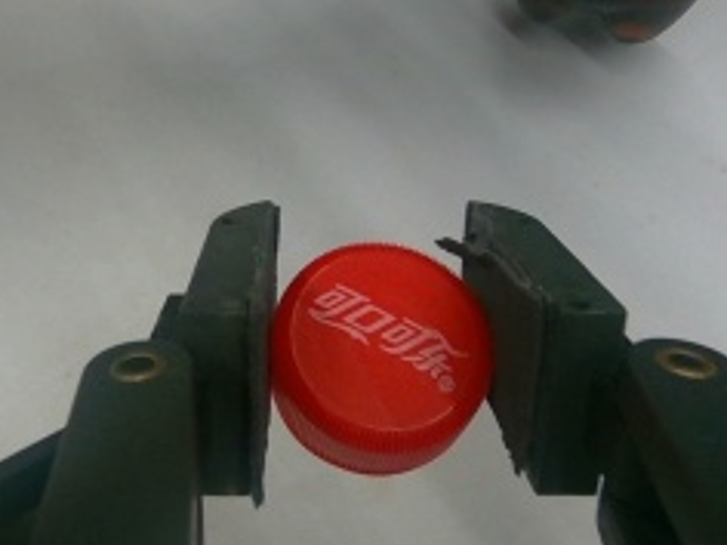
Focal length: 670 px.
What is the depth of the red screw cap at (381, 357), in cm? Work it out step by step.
Real span ≈ 3.0 cm
Opposite edges: (381, 244), (381, 475)
Apparent span = 475 - 244 = 231 px
Depth = focal length × real span / apparent span = 670 × 3.0 / 231 = 8.7 cm
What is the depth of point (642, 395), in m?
0.065
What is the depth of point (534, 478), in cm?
7.9
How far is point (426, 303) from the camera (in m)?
0.090
